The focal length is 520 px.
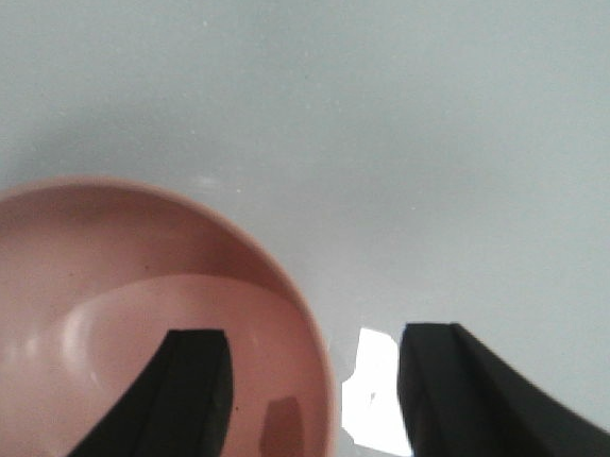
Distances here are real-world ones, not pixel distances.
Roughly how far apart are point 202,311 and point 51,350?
0.057m

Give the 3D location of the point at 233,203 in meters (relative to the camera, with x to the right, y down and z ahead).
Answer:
(-0.027, -0.010, 0.198)

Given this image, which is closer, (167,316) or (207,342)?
(207,342)

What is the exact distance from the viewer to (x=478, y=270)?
19.9 centimetres

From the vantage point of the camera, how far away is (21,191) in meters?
0.147

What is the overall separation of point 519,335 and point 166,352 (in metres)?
0.150

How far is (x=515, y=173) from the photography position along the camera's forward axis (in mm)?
195

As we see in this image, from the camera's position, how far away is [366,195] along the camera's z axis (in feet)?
0.647

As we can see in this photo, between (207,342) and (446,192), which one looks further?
(446,192)

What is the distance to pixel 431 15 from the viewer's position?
19.0cm

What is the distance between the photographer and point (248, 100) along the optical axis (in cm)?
19.5

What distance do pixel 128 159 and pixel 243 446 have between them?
11.4 cm

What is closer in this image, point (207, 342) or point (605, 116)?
point (207, 342)

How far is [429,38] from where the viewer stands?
0.626 ft

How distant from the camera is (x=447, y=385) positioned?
8.8 centimetres

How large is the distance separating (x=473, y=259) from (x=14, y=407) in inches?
6.89

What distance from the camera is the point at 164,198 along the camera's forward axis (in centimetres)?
16.0

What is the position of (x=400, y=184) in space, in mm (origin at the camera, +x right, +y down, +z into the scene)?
(36, -17, 197)

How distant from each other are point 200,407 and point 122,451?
0.044 feet

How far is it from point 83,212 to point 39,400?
78mm

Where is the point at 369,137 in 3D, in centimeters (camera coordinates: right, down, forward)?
(2.4, -3.4, 19.5)
